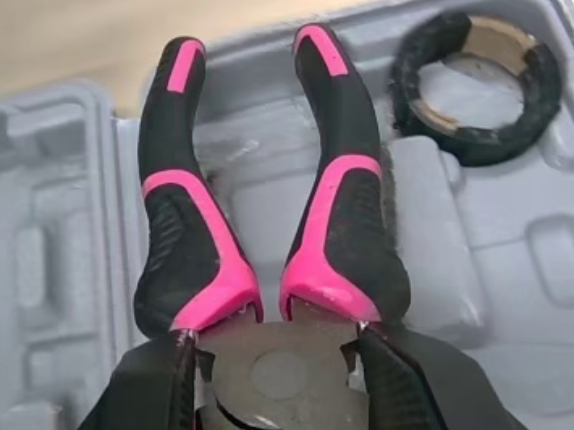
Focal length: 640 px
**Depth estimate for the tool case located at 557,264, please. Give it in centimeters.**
15.4 cm

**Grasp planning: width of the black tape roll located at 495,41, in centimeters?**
4.4 cm

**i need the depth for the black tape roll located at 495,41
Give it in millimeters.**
177 mm

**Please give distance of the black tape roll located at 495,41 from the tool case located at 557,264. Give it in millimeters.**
68 mm

